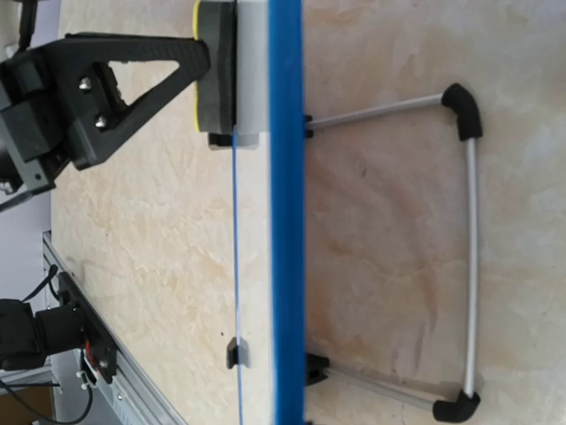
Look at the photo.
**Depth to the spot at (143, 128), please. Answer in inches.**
16 inches

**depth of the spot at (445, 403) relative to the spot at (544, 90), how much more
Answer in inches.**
2 inches

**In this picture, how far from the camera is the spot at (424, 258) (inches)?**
8 inches

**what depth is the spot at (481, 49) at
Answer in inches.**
7 inches

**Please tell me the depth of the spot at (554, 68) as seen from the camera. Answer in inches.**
6 inches

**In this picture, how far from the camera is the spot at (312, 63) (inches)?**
10 inches

